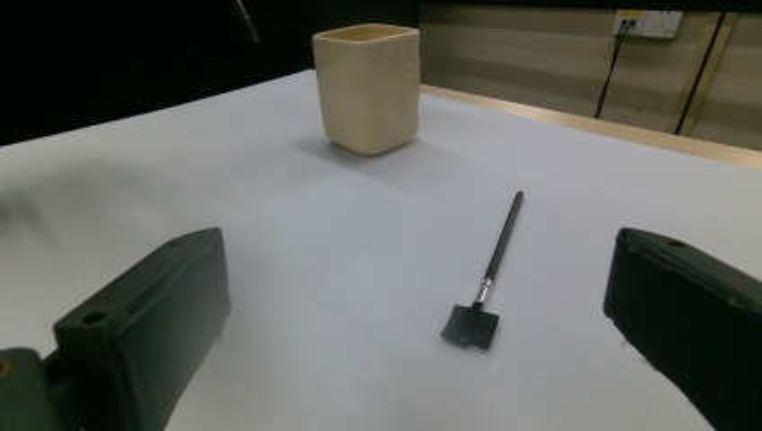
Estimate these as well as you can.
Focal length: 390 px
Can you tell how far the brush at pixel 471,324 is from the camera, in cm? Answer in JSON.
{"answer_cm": 21}

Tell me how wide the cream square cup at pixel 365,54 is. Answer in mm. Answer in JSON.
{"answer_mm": 99}

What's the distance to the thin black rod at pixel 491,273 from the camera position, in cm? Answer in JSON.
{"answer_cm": 24}

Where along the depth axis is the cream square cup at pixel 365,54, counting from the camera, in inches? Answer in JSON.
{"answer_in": 13}

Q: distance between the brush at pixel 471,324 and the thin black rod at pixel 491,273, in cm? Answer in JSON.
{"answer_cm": 4}

